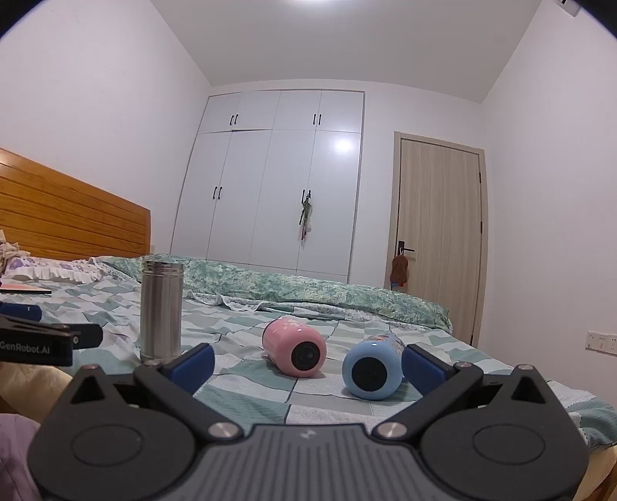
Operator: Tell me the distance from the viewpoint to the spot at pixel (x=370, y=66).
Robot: approximately 7.4 feet
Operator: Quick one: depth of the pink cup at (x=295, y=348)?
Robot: approximately 1.3 feet
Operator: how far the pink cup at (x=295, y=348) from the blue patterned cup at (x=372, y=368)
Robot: approximately 0.4 feet
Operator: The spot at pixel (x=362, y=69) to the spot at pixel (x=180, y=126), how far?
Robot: approximately 6.3 feet
